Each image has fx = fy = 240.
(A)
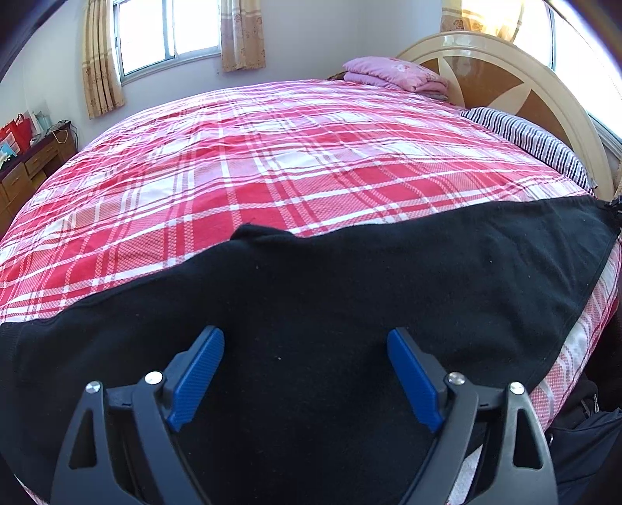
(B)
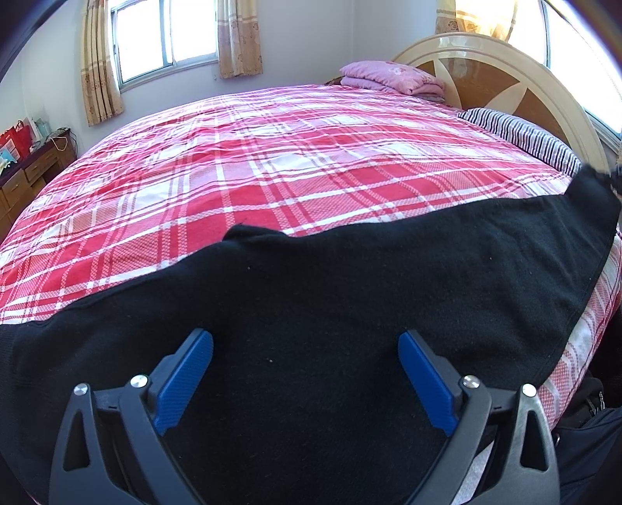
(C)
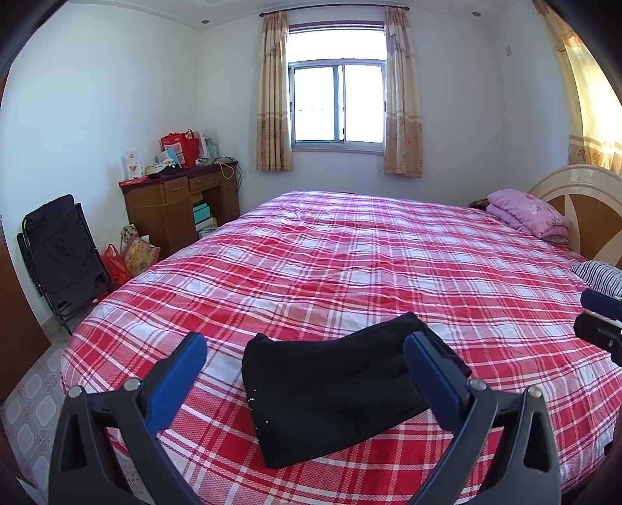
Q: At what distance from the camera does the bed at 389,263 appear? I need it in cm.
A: about 58.6cm
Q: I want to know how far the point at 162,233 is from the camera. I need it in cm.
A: about 161.0cm
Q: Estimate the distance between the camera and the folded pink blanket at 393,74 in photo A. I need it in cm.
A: about 86.0cm
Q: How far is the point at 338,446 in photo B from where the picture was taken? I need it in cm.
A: about 7.5cm
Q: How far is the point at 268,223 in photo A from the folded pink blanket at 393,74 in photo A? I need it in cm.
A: about 126.9cm
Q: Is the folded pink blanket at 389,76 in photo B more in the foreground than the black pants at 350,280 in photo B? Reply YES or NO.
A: NO
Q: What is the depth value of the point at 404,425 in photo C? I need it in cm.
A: about 22.0cm
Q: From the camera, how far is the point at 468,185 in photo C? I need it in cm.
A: about 184.3cm
